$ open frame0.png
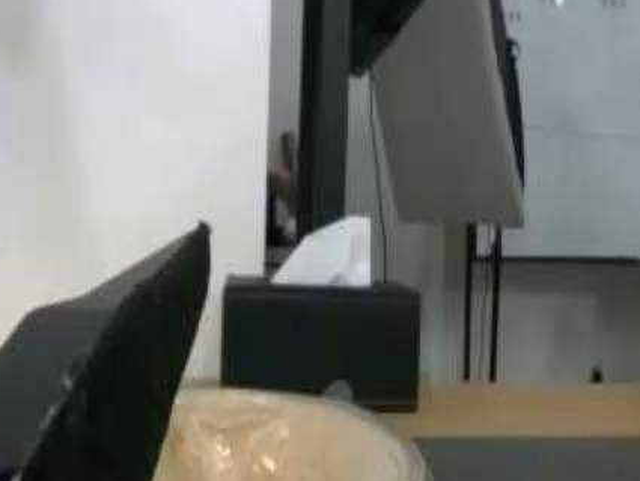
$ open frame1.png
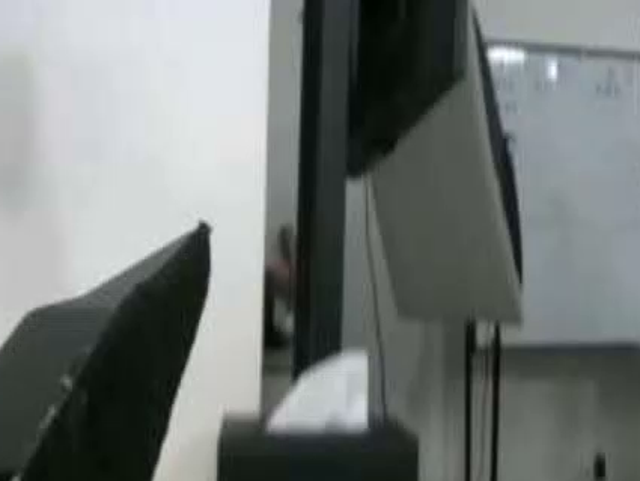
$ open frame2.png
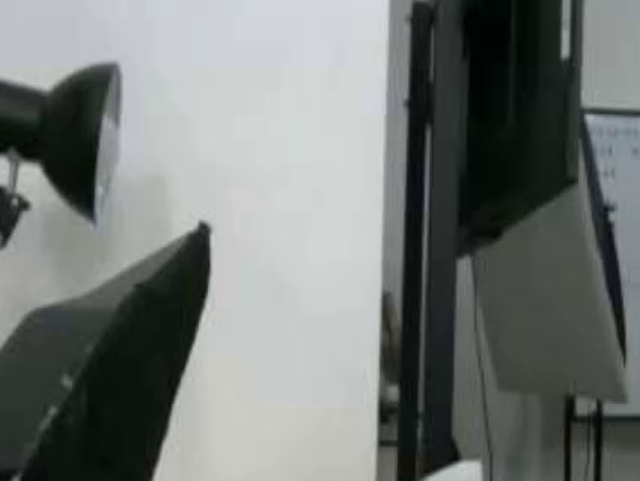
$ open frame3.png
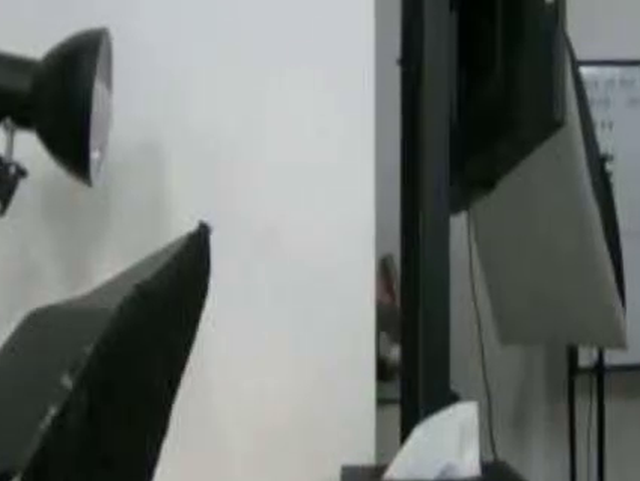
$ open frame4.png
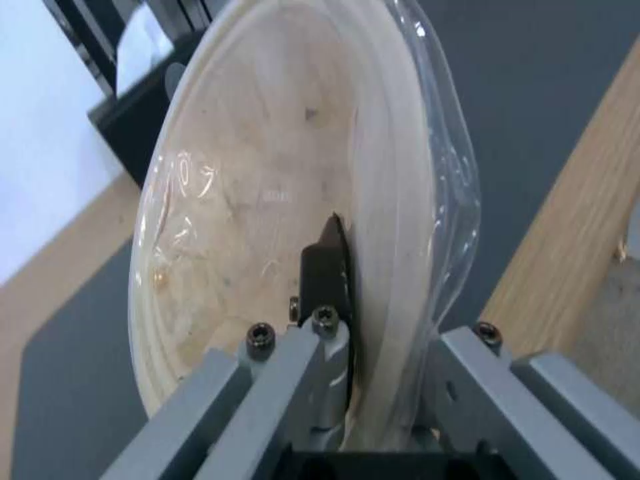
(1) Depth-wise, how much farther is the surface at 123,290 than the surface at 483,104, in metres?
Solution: 0.069 metres farther.
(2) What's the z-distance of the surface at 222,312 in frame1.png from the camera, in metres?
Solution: 0.871 metres, roughly.
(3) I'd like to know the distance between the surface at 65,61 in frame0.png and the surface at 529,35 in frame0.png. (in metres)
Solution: About 2.308 metres.
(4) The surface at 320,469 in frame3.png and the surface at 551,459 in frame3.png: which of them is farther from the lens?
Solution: The surface at 551,459 in frame3.png, I'd say.
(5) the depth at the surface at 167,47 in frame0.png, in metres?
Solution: Estimated at 0.874 metres.
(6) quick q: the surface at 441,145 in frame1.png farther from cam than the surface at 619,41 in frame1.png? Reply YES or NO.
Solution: NO
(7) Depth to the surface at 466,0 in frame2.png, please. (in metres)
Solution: Close to 1.021 metres.
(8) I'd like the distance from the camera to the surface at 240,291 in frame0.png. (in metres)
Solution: 0.717 metres.
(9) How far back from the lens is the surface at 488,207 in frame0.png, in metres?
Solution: Somewhere near 1.982 metres.
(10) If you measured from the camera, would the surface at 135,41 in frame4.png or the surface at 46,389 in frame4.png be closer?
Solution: The surface at 46,389 in frame4.png is the nearer one.
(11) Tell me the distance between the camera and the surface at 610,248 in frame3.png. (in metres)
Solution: Looks like 1.892 metres.
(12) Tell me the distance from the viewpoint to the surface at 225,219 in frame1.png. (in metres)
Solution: It's 0.877 metres away.
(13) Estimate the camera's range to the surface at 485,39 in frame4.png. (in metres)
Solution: I'd estimate 0.333 metres.
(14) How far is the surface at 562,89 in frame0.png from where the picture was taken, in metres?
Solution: I'd estimate 2.854 metres.
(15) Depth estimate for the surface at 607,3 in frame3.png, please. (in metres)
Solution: Depth: 3.047 metres.
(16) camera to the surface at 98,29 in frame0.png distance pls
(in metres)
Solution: 0.871 metres or so.
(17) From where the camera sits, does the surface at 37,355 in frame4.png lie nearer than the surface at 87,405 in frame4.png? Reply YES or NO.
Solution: NO
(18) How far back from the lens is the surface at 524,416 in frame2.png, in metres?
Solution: 3.159 metres, roughly.
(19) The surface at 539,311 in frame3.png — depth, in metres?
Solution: It's 2.053 metres away.
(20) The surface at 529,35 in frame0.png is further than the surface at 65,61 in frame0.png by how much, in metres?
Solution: About 1.967 metres further away.
